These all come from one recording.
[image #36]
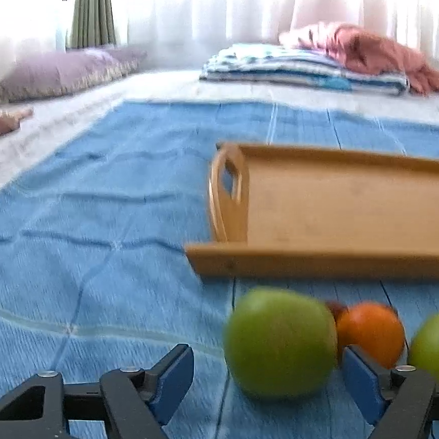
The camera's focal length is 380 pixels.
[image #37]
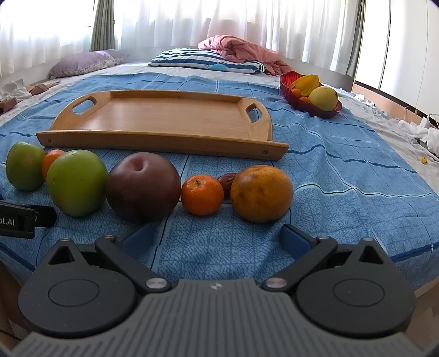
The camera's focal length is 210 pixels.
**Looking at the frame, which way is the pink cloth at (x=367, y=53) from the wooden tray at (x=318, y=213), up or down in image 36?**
up

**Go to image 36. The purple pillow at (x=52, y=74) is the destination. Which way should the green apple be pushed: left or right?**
left

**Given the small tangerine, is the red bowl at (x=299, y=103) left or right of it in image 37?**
right

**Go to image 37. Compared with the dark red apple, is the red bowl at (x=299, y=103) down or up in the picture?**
up

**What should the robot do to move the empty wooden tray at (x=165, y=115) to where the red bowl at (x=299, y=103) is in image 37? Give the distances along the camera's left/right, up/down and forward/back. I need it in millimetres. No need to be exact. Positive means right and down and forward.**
[321, -94, 168]

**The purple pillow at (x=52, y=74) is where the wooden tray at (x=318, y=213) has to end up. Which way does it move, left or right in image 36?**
left

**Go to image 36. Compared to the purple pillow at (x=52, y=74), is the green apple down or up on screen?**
down

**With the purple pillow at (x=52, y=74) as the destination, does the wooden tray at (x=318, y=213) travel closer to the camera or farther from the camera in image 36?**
farther

